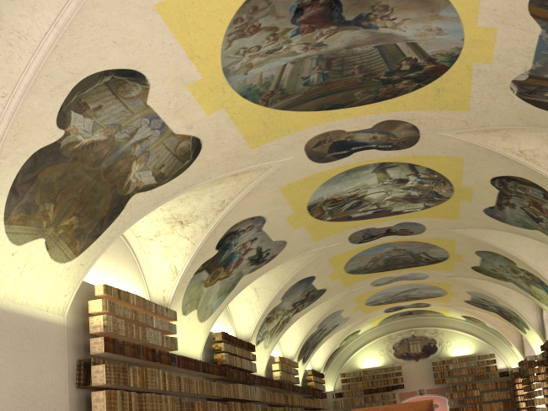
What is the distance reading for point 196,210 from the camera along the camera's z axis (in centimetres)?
1668

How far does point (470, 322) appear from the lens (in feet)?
133

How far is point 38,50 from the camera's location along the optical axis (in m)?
9.50

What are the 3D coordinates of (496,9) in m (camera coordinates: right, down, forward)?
(3.14, -2.76, 10.52)

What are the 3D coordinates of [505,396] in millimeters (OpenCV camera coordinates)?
(12218, 10061, 38465)

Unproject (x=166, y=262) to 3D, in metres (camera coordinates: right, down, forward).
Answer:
(-2.51, 1.33, 17.51)

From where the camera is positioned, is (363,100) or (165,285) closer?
(363,100)

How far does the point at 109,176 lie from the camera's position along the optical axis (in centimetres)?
1261

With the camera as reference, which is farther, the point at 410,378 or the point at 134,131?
the point at 410,378

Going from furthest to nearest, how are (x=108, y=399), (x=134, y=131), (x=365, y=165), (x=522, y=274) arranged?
(x=522, y=274) > (x=365, y=165) > (x=108, y=399) > (x=134, y=131)

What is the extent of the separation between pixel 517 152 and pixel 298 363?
20.5 meters

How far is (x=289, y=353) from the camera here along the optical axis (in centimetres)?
3251

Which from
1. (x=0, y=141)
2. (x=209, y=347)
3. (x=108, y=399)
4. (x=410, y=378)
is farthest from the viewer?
(x=410, y=378)

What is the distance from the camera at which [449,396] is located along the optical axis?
1539 inches

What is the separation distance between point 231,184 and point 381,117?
3635 mm

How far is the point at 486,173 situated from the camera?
17.1 m

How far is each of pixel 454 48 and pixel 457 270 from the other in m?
17.8

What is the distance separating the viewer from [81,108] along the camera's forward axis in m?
10.8

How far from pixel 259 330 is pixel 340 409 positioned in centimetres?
1728

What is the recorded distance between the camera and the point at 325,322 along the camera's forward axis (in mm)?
33348

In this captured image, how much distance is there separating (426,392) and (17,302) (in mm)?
32139

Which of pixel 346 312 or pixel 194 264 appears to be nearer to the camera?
pixel 194 264

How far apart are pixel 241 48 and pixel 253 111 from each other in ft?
6.92
